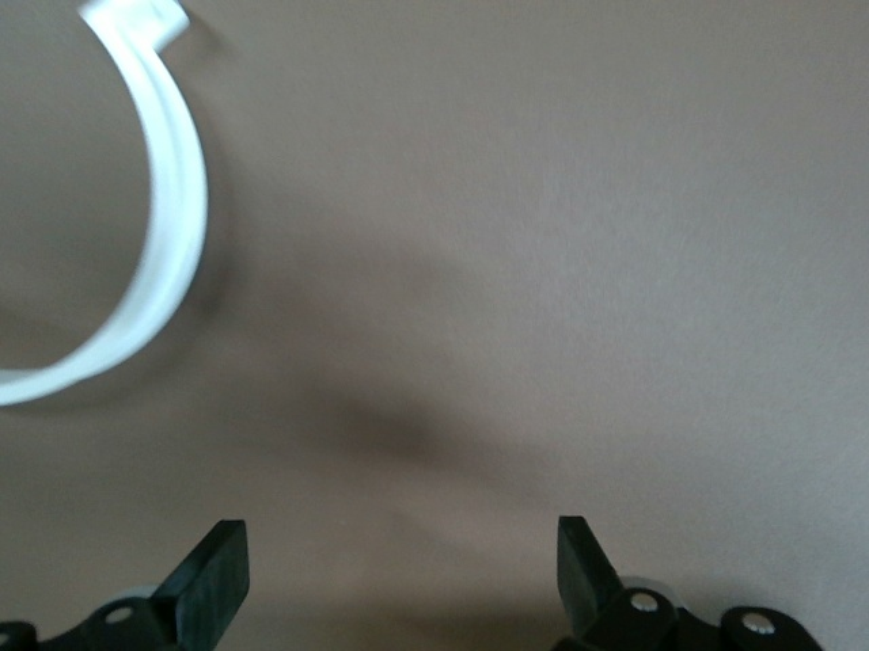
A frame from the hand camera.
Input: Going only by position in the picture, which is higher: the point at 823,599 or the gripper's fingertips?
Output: the gripper's fingertips
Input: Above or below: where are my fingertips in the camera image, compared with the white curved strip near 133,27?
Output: below
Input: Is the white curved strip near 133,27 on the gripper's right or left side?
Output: left
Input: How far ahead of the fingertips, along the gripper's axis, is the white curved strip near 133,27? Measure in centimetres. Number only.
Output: 2.3
